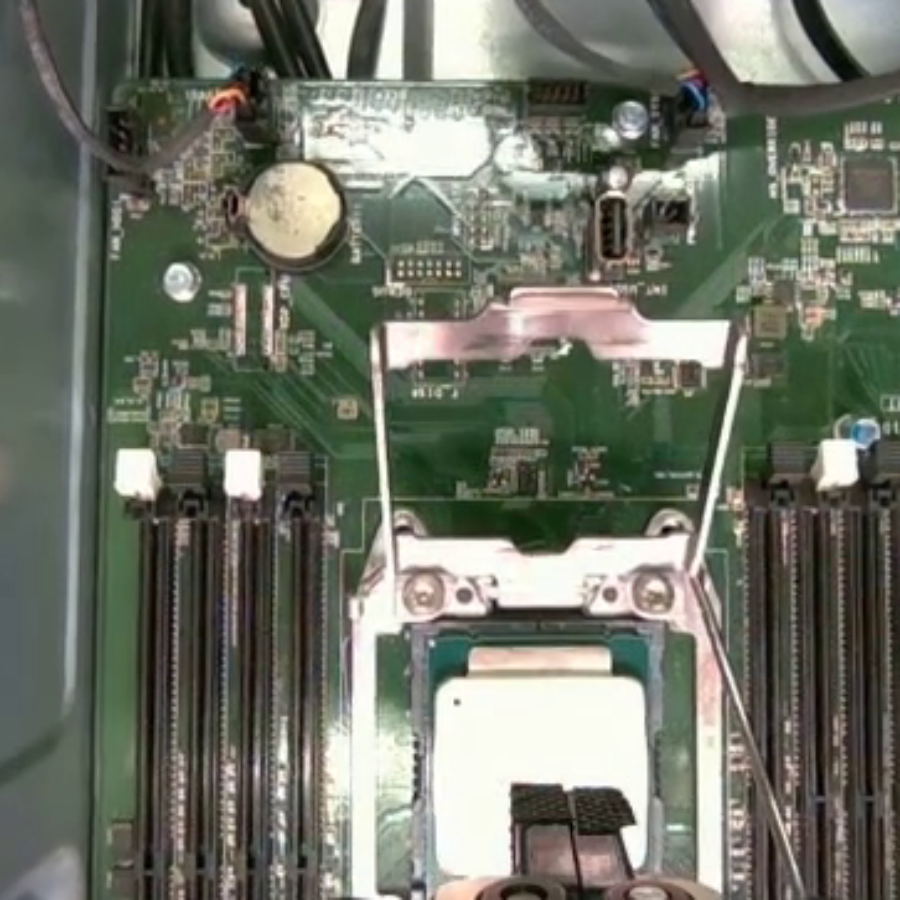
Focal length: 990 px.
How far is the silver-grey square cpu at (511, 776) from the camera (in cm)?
19.7
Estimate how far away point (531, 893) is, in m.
0.108
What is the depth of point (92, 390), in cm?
20.1
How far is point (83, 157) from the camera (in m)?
0.198
